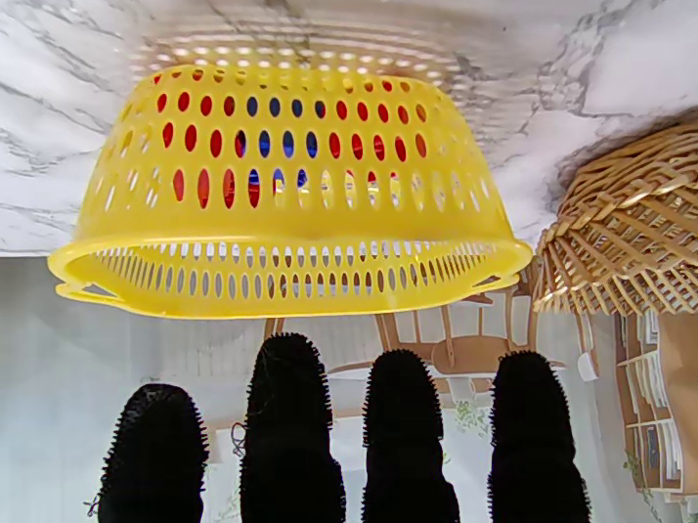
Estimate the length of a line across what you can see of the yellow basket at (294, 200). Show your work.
Real span ≈ 12.9 cm
Edges: (88, 188), (501, 202)
Apparent span = √((501 - 88)² + (202 - 188)²) = 413 px
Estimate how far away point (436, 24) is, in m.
0.170
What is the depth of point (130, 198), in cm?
14.9
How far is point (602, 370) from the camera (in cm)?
95.3
